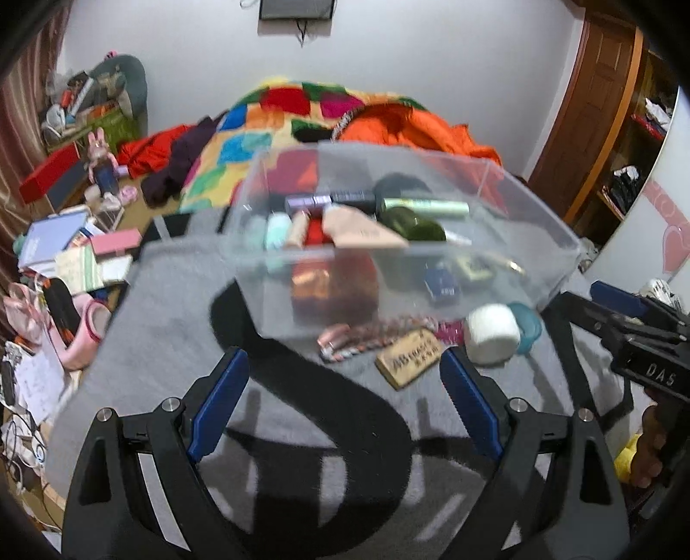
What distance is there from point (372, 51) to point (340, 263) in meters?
1.690

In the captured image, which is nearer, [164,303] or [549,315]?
[164,303]

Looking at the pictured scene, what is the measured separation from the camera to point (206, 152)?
538 mm

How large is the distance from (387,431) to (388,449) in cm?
1.1

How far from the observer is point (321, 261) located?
11.9cm

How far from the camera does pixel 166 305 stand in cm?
16.6

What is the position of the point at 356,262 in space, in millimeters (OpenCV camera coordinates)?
(5, -7, 123)

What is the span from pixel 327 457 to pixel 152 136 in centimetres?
126.1

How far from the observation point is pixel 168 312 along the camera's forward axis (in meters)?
0.163

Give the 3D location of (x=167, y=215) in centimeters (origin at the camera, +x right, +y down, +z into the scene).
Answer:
(-19.0, -6.7, 23.1)

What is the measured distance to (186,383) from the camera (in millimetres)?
131

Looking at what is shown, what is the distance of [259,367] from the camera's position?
147 millimetres

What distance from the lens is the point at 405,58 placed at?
3.881 ft

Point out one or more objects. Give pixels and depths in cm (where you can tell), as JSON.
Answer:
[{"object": "clear plastic box", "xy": [276, 301]}, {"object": "wooden tag", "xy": [410, 357], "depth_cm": 15.0}, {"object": "dark green bottle", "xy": [413, 224], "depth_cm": 17.1}, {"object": "patchwork quilt", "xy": [258, 142], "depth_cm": 54.9}, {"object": "grey blanket", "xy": [172, 301], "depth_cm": 17.0}, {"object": "pink braided strap", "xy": [357, 338], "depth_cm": 15.9}]

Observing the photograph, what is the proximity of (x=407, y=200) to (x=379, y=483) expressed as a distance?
0.256m

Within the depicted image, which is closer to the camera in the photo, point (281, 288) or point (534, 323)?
point (281, 288)

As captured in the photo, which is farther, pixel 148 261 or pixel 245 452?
pixel 148 261

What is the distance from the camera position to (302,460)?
0.365 feet
